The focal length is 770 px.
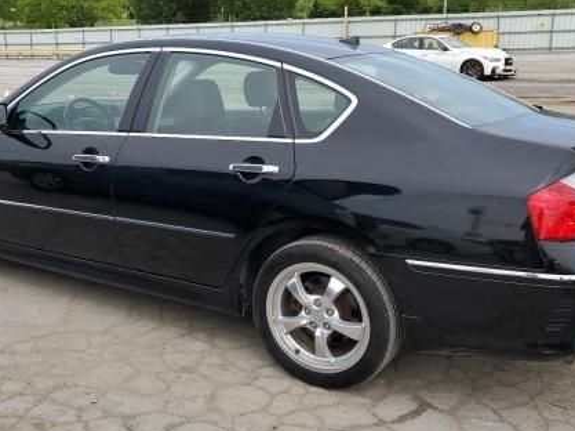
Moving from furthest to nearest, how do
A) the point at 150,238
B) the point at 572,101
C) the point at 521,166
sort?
the point at 572,101
the point at 150,238
the point at 521,166

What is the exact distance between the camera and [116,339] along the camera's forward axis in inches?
162

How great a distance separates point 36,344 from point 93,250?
60cm

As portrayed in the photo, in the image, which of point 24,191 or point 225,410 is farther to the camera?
point 24,191

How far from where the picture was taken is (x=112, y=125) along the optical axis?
13.7 ft

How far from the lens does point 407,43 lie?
2316 cm

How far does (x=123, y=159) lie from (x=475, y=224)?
1877mm

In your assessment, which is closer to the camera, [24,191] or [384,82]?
[384,82]

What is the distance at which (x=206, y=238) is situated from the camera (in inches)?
149

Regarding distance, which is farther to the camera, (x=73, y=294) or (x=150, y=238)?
(x=73, y=294)

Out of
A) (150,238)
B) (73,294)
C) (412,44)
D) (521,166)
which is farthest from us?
(412,44)

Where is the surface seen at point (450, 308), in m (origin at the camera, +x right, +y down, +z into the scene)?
(0.67, 0.38, 3.21)

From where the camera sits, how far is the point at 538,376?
3819 mm

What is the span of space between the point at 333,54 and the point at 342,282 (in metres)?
1.18

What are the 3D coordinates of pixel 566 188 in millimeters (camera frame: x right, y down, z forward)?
(1076, -103, 3065)

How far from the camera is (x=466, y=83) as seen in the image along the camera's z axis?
425 cm

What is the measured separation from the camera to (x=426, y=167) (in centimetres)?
323

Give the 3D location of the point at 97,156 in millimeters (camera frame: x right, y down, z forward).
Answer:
(-1024, -316, 4108)

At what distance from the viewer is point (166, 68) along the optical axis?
4.09 meters

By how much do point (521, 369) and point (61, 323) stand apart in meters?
2.49

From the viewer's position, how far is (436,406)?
350 cm

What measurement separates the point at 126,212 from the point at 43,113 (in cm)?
95

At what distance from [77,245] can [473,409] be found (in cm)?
229
